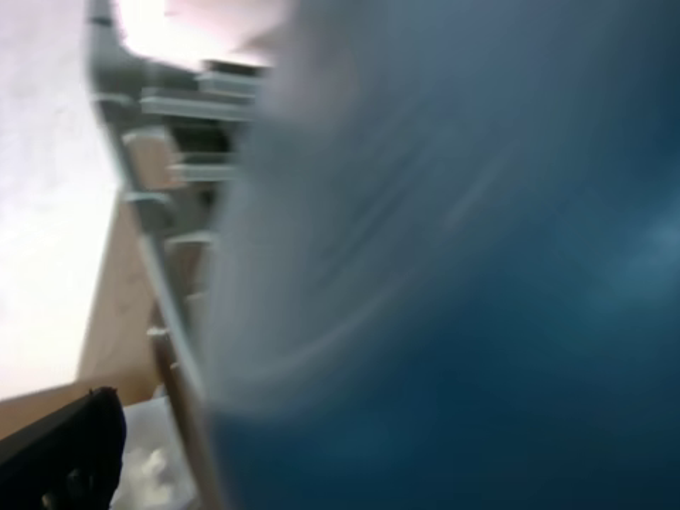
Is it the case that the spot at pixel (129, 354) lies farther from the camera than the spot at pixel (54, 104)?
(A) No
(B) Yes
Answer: B
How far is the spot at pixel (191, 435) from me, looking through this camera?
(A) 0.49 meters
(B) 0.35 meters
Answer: A
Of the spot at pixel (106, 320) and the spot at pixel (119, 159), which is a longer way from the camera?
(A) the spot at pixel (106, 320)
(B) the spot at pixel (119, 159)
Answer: A
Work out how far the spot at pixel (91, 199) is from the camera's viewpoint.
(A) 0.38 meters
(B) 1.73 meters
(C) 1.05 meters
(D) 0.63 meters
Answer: D
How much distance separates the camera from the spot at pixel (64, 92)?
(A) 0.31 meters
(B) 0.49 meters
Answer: B
